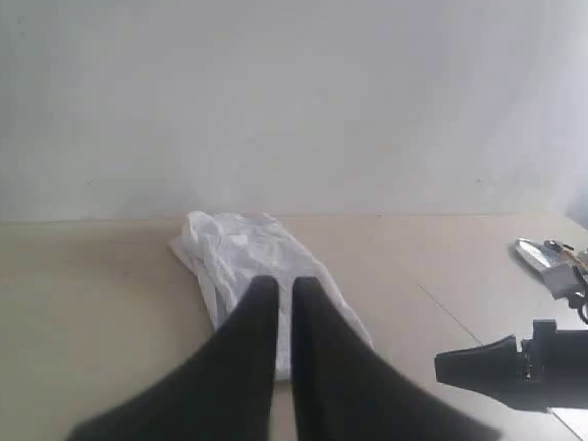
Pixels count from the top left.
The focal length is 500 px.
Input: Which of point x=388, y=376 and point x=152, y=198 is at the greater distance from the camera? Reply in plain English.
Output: I'd go with point x=152, y=198.
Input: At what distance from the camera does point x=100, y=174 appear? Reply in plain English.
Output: Point x=100, y=174 sits about 0.692 m away.
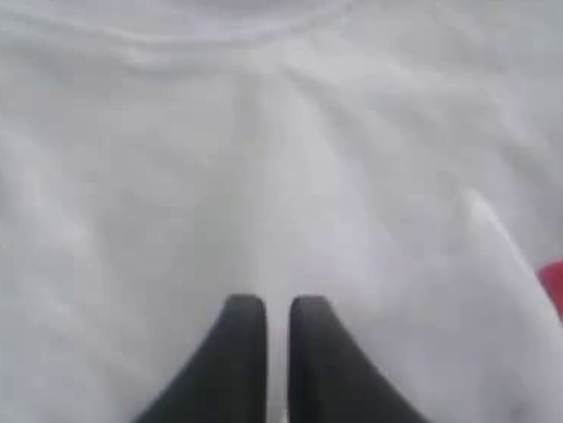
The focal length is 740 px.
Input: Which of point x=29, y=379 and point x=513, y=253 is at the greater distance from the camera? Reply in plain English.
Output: I'd go with point x=513, y=253.
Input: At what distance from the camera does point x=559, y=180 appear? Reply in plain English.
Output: Point x=559, y=180 sits about 0.182 m away.
